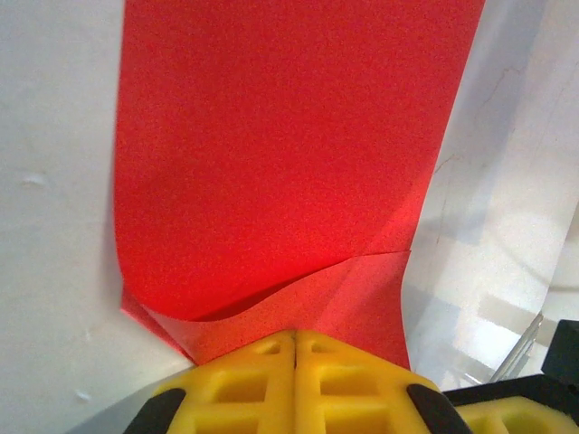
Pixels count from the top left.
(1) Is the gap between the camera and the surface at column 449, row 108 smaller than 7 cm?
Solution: no
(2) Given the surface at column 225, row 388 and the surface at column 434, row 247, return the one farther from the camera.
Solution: Between the surface at column 225, row 388 and the surface at column 434, row 247, the object deeper in the scene is the surface at column 434, row 247.
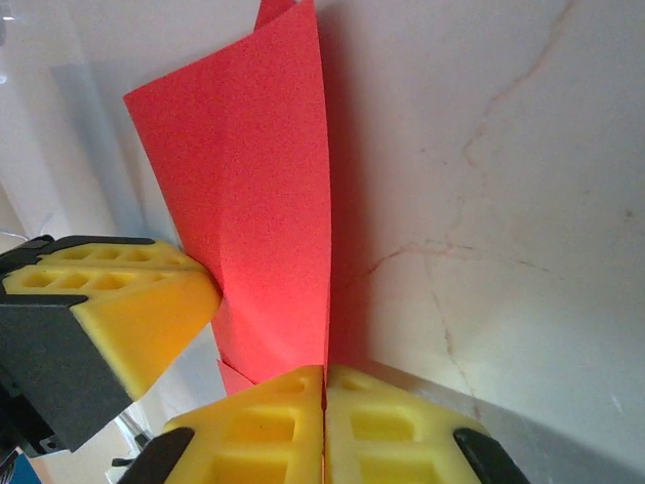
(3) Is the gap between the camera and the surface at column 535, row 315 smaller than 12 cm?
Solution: yes
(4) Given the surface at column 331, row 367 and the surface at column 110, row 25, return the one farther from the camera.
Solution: Between the surface at column 331, row 367 and the surface at column 110, row 25, the object deeper in the scene is the surface at column 110, row 25.
